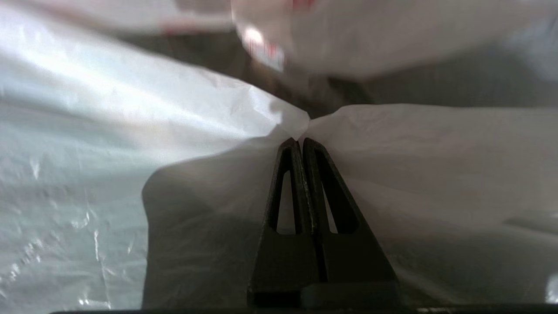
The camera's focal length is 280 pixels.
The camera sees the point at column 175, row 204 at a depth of five inches.
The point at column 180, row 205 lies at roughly five inches from the camera.
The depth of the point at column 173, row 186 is five inches.
